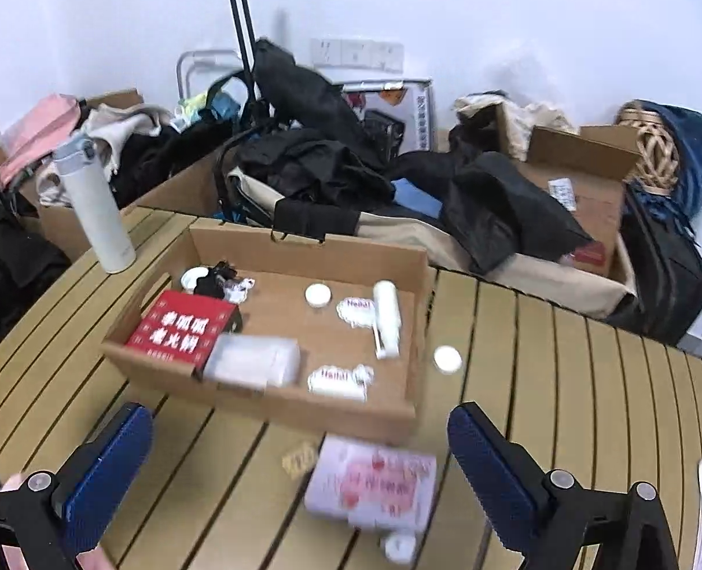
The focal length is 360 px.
the white bottle at pixel (93, 207) depth from viewpoint (inches):
15.3
the red box at pixel (180, 331) depth estimate (inches):
13.7
sensor-to-white tube at pixel (386, 317) distance (inches):
15.0
